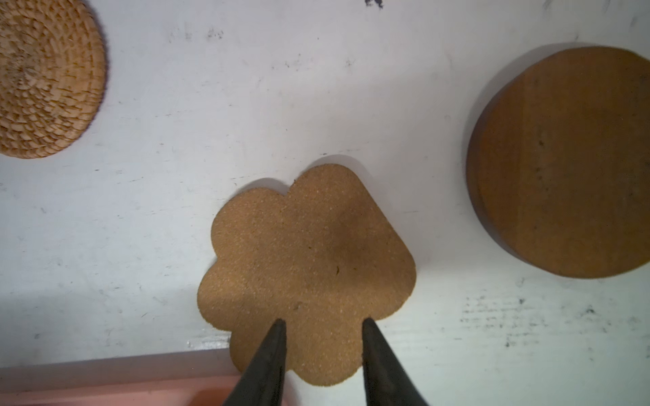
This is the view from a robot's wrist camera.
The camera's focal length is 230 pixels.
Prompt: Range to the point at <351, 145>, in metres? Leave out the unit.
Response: 0.135

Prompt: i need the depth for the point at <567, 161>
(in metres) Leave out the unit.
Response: 0.119

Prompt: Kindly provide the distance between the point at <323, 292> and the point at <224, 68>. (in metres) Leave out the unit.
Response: 0.139

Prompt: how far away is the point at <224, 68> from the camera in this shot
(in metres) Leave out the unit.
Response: 0.137

